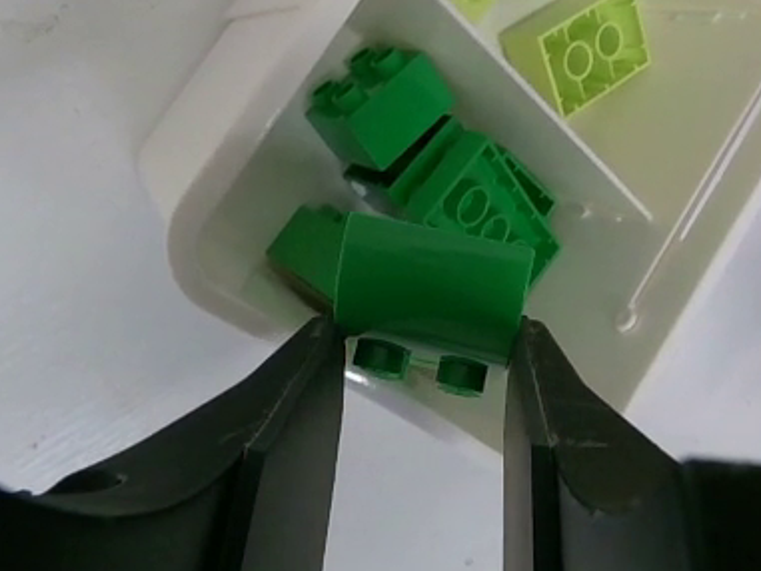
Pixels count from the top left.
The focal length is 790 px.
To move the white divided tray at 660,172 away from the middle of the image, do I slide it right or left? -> right
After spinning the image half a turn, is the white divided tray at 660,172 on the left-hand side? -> yes
